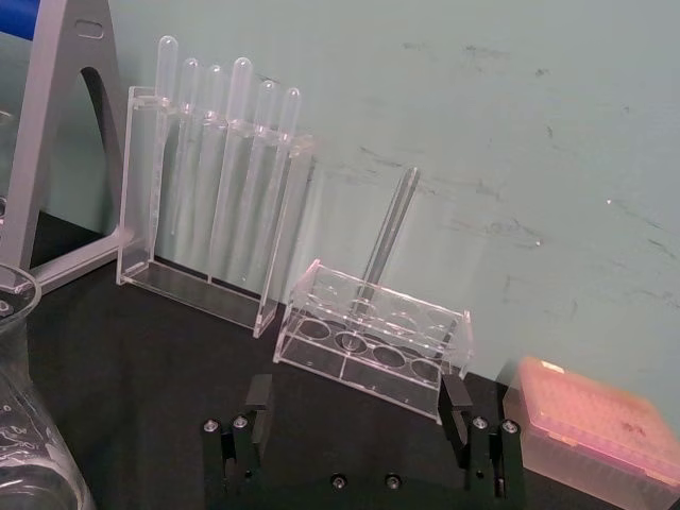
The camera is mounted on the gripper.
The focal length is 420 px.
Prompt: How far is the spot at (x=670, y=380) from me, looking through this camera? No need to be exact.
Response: 382 mm

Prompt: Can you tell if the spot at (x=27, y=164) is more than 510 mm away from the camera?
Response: nope

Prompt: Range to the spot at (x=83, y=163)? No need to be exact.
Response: 463 mm

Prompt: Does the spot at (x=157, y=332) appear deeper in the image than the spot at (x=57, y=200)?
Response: nope

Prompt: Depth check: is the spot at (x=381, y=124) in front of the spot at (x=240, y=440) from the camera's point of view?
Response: nope

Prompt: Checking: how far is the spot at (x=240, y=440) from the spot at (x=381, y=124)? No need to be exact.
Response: 299 mm

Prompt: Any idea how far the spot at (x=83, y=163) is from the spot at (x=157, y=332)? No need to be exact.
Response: 236 mm

